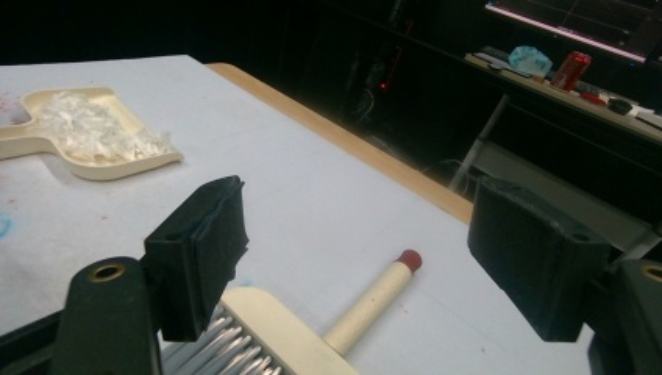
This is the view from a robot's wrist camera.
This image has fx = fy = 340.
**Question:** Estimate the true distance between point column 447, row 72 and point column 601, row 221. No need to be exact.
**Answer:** roughly 95cm

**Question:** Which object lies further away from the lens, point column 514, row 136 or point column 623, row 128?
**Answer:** point column 514, row 136

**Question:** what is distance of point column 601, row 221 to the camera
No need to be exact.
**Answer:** roughly 143cm

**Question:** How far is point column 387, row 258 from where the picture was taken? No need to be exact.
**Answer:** roughly 35cm

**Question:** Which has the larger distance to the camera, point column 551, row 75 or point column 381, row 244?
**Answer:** point column 551, row 75

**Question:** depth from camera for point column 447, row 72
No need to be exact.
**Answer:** roughly 169cm

